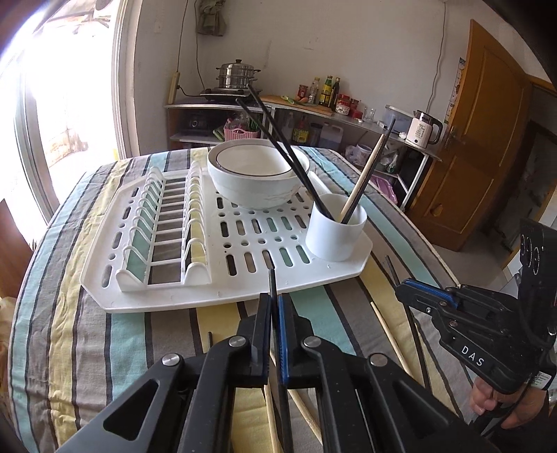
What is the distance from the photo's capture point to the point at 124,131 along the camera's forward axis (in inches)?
36.57

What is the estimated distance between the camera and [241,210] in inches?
12.73

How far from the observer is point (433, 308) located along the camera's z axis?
13.2 cm

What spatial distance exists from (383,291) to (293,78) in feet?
5.340

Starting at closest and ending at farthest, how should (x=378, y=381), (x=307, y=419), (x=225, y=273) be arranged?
1. (x=378, y=381)
2. (x=307, y=419)
3. (x=225, y=273)

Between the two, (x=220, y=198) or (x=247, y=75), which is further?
(x=247, y=75)

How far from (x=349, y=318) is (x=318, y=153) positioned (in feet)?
1.577

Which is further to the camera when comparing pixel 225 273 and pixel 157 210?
pixel 157 210

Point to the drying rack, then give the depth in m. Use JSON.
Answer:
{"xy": [174, 300], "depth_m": 0.198}

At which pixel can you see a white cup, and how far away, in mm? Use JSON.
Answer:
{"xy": [336, 233], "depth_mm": 236}

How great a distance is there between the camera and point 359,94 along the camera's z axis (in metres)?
1.215

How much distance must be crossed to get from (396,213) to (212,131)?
1.340 meters

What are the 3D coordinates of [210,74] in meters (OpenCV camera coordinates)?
(-0.522, -1.352, 1.245)

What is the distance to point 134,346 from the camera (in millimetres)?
161

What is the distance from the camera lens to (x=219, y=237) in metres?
0.275

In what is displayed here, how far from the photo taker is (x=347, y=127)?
4.535 ft

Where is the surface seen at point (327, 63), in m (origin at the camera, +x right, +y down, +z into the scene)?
(0.371, -1.311, 1.111)

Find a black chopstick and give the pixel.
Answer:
(272,282)

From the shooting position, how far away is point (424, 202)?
1312 mm

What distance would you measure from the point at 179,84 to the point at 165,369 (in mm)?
1686
